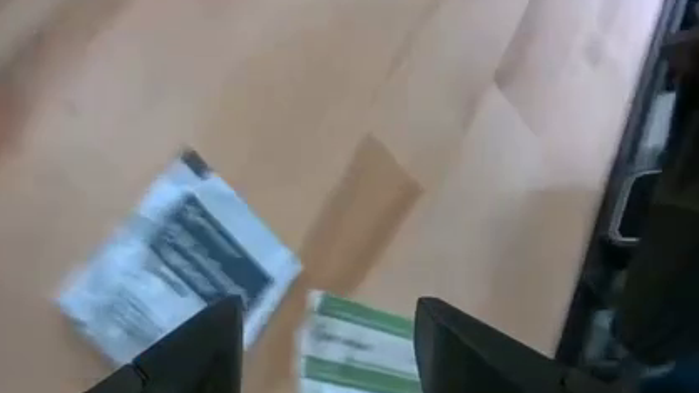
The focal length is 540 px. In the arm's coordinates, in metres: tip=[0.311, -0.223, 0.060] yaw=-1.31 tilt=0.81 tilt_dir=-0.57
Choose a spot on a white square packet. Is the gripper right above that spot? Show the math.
White square packet: pixel (178, 263)
Where the gripper would land: (203, 322)
Gap right in the image ≈ -0.009 m
Gap up in the image ≈ 0.016 m
Image right, in the arm's axes = (cos(yaw), sin(yaw)) = (cos(-1.31), sin(-1.31)) = (0.258, -0.966)
Image up, in the arm's axes = (-sin(yaw), cos(yaw)) = (0.966, 0.258)
Move = gap right × image right + gap up × image up = -0.009 × (0.258, -0.966) + 0.016 × (0.966, 0.258) = (0.013, 0.013) m
Target = tip + move = (0.311, -0.223) + (0.013, 0.013) = (0.324, -0.210) m
Distance to move = √(0.013² + 0.013²) = 0.018 m
Lined up (within 0.02 m)? 0.018 < 0.02, so yes
